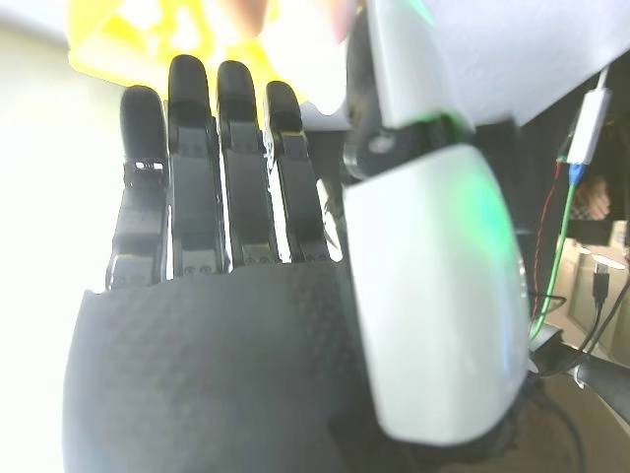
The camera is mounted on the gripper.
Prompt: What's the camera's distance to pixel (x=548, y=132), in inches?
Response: ~30.7 inches

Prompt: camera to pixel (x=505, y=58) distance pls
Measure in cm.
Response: ~33.3 centimetres

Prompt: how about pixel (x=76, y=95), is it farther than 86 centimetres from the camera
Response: No

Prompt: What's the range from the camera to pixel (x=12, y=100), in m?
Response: ~0.309 metres

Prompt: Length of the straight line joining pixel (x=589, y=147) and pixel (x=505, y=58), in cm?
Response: ~16.4 centimetres

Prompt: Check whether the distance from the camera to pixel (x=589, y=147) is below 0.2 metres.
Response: No

